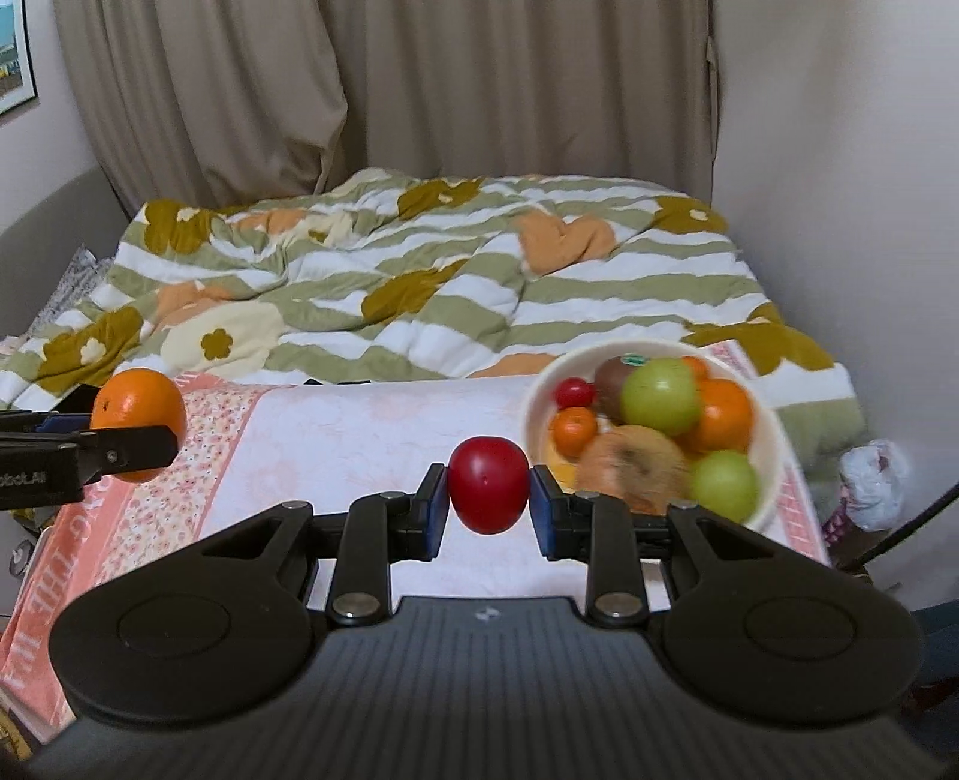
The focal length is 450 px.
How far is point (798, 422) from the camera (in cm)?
44.8
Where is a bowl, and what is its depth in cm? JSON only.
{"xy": [771, 445], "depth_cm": 27.9}
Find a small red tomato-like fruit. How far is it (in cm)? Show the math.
Location: (487, 483)
Edges: (488, 436), (488, 534)
Size in the image = 534 − 436 = 98 px
Actual size ≈ 3.1 cm
Depth = focal length × actual size / size in the image = 450 × 3.1 / 98 = 14.2 cm
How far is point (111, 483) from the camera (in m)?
0.32
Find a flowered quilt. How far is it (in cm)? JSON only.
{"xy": [388, 277], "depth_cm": 86.5}
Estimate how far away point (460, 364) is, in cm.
66.4
